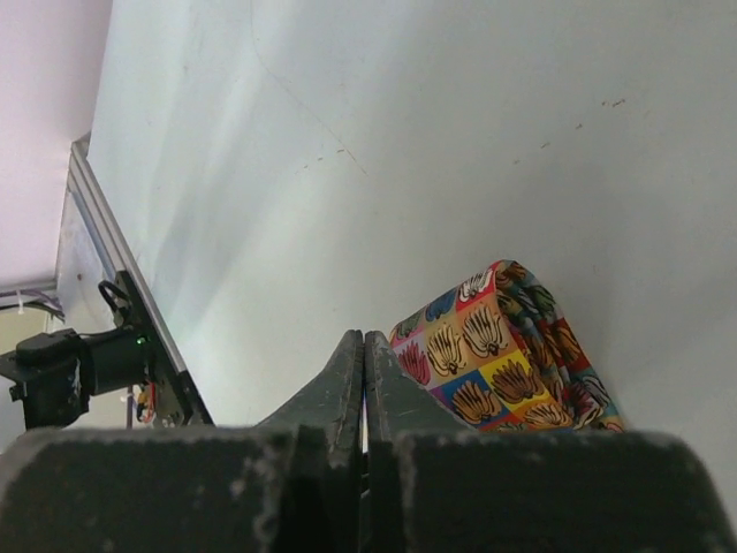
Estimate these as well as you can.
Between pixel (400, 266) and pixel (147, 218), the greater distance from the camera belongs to pixel (147, 218).
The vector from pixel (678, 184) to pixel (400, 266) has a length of 5.5 inches.
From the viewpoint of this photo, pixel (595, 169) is 7.8 inches away.
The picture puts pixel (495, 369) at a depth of 7.3 inches.
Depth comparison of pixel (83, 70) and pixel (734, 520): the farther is pixel (83, 70).
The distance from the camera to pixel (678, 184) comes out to 7.1 inches.
